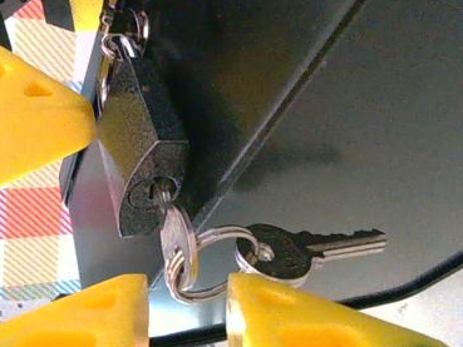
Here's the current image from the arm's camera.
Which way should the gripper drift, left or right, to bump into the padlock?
left
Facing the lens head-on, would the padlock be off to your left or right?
right
